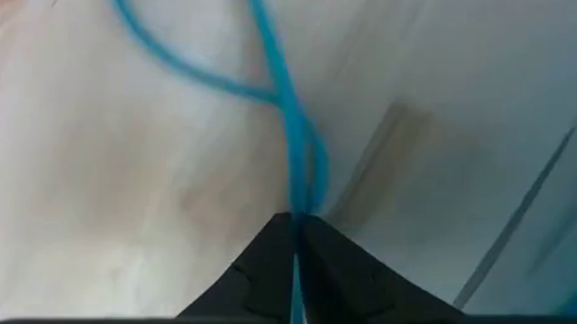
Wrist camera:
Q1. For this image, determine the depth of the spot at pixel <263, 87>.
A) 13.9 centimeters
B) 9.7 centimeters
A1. B) 9.7 centimeters

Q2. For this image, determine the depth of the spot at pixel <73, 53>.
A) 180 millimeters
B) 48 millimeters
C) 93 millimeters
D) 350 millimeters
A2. C) 93 millimeters

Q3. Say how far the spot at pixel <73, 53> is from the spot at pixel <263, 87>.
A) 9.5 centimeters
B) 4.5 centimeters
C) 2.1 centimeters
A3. B) 4.5 centimeters

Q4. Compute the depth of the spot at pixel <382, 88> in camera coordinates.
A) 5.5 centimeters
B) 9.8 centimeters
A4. B) 9.8 centimeters

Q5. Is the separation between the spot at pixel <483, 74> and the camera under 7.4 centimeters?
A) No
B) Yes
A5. A) No

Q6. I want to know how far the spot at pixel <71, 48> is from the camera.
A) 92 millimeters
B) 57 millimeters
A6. A) 92 millimeters

